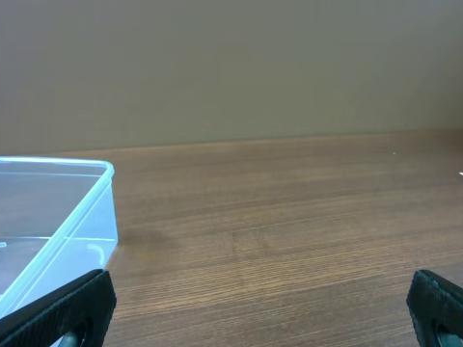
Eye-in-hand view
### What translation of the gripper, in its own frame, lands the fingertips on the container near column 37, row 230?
Left by 0.265 m, down by 0.147 m, forward by 0.225 m

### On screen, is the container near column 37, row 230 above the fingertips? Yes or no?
Yes

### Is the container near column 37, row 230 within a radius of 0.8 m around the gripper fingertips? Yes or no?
Yes

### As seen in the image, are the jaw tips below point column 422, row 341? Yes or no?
No

